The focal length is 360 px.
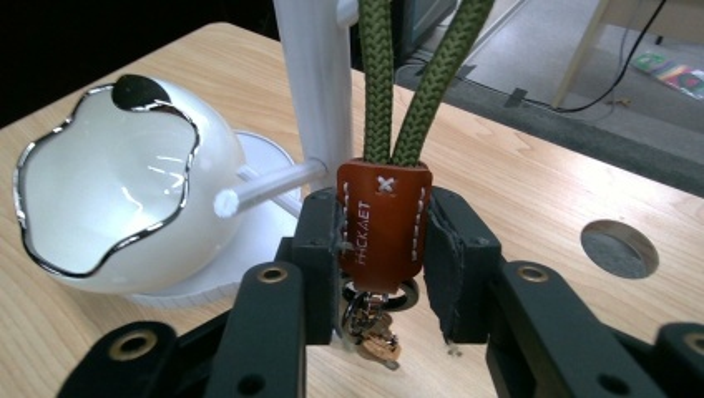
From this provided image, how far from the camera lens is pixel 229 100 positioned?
38.9 centimetres

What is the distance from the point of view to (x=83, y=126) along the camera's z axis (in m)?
0.236

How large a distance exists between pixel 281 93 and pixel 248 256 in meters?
0.210

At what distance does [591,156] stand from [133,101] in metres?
1.398

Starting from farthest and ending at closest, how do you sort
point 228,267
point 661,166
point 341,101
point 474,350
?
point 661,166 → point 228,267 → point 474,350 → point 341,101

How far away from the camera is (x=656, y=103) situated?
4.467ft

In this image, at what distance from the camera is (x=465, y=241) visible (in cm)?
7.6

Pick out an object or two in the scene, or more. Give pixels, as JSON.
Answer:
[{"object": "green cord keychain", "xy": [420, 93]}]

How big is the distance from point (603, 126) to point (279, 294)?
158.2 cm

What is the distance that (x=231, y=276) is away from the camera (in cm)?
24.1

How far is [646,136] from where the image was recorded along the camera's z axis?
126.2 centimetres

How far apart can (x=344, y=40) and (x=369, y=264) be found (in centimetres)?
5.9

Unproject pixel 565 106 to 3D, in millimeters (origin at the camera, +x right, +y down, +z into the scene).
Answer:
(827, -358, 1377)

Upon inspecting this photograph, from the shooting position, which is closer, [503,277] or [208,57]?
[503,277]

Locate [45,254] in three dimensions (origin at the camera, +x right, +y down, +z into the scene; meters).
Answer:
(-0.170, 0.031, 0.199)

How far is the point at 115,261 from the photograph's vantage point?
0.176 meters

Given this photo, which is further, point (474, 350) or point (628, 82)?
point (628, 82)

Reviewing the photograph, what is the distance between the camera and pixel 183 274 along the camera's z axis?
21.0 centimetres
